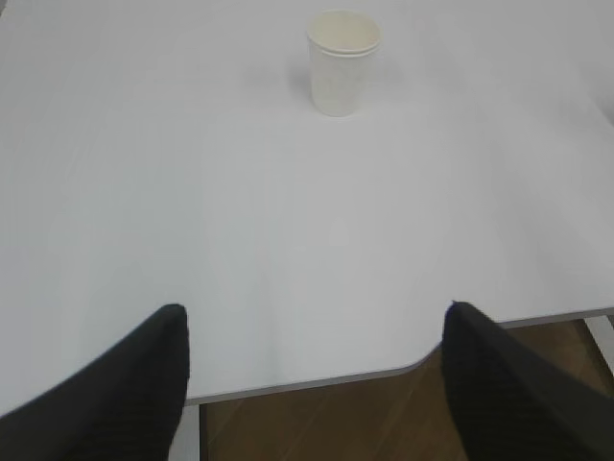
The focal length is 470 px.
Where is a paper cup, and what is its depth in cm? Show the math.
Location: (343, 37)
Opposite edges: (311, 63), (370, 63)
Span in the image = 370 - 311 = 59 px
True span ≈ 5.9 cm
Depth = focal length * true span / span in the image = 470 * 5.9 / 59 = 47.0 cm
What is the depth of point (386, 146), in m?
0.493
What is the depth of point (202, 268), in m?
0.398
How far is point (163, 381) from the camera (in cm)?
10.0
